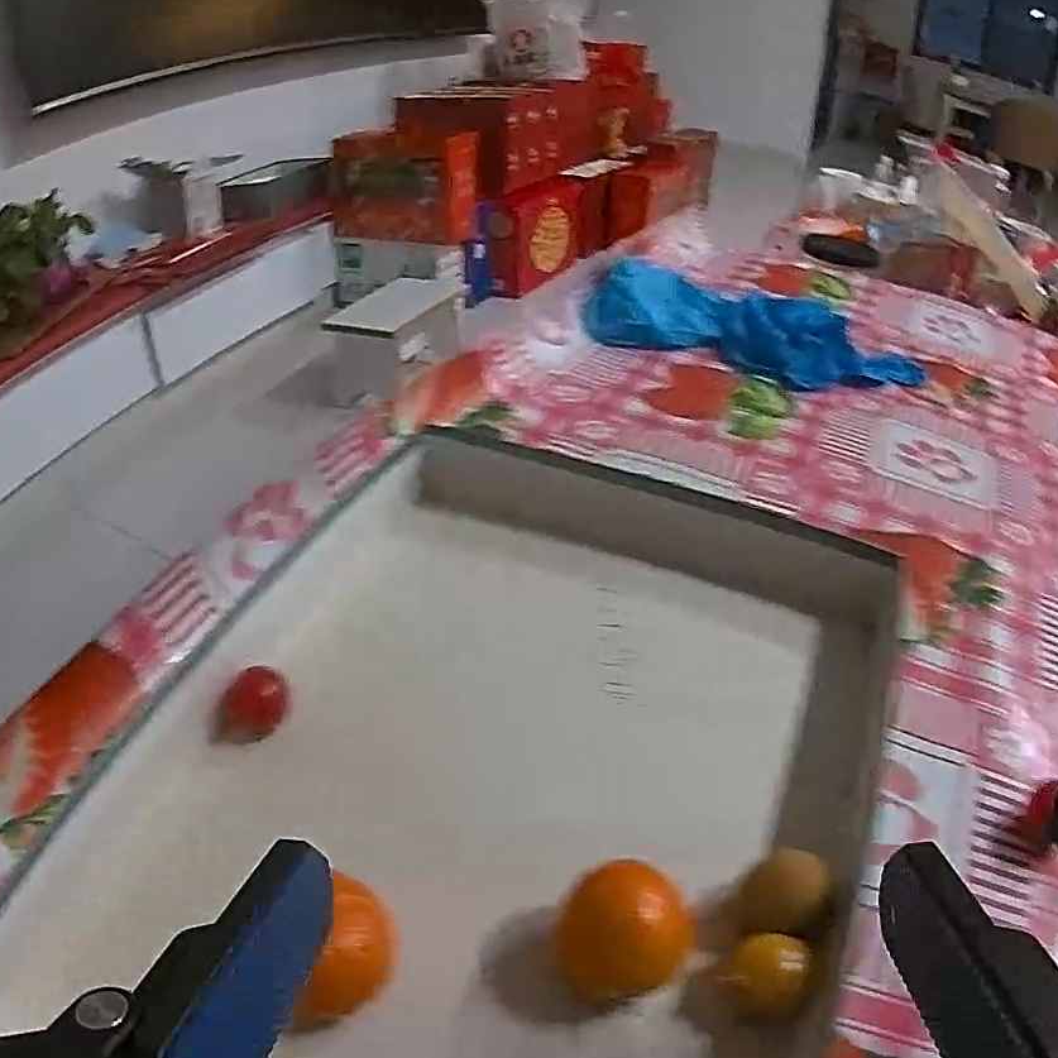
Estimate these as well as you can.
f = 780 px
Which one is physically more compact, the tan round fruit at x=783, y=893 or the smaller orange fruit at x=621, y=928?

the tan round fruit

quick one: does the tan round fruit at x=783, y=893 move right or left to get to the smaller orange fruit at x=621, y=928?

left

